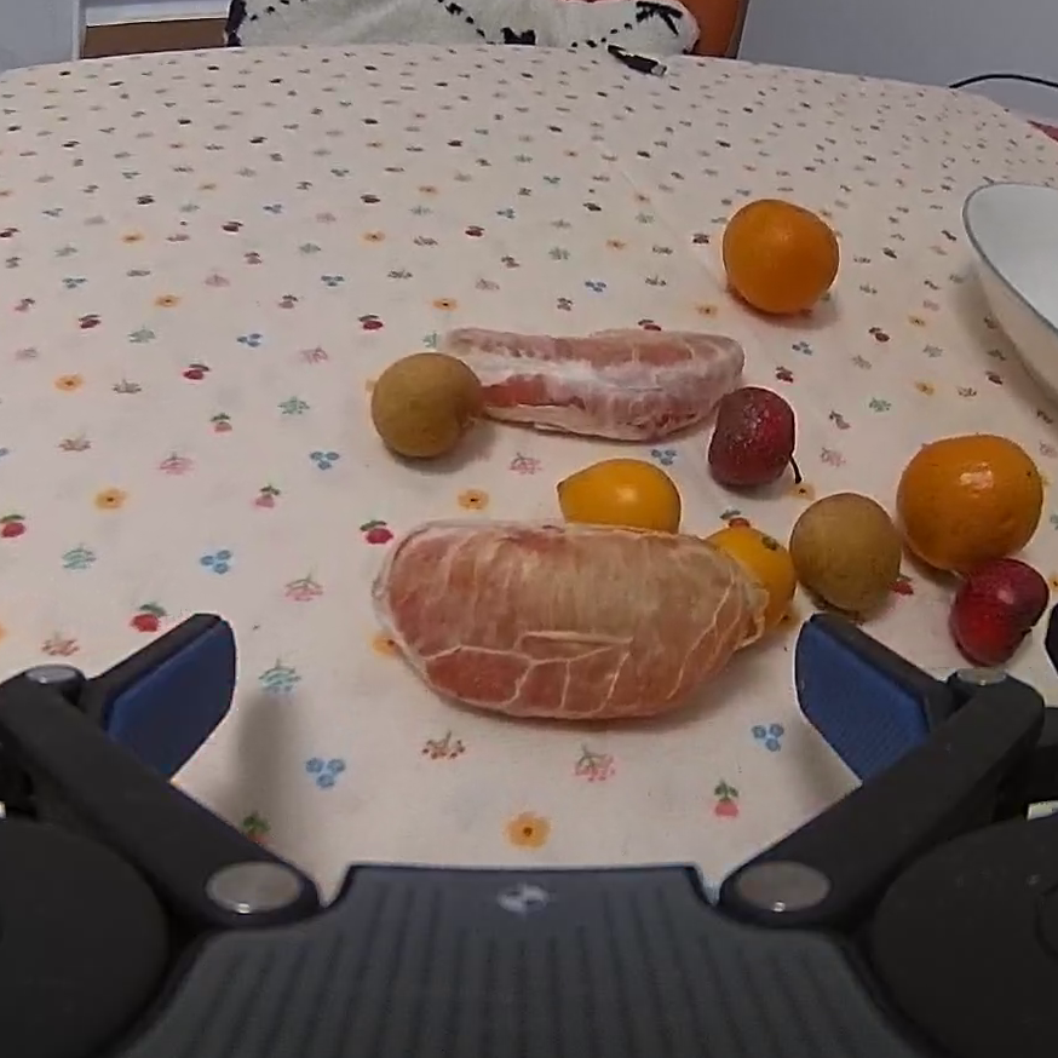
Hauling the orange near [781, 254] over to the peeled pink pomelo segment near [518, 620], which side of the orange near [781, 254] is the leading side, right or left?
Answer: Left
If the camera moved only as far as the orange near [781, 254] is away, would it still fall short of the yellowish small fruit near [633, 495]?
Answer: No
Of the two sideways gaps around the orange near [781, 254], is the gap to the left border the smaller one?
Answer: No
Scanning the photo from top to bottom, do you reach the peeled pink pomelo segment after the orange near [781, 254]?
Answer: Yes
